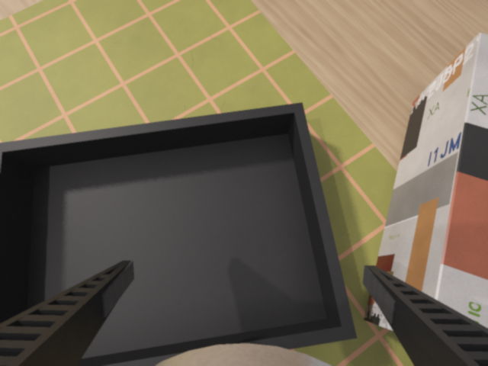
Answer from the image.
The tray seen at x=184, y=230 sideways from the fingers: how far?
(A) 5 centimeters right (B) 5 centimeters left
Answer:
B
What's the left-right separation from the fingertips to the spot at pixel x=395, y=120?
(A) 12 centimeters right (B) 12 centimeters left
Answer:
A
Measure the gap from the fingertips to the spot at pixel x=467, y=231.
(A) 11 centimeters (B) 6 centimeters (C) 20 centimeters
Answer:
A
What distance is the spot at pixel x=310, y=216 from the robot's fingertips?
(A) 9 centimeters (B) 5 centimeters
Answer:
A
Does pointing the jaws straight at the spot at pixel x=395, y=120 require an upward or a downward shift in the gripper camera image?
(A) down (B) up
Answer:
B
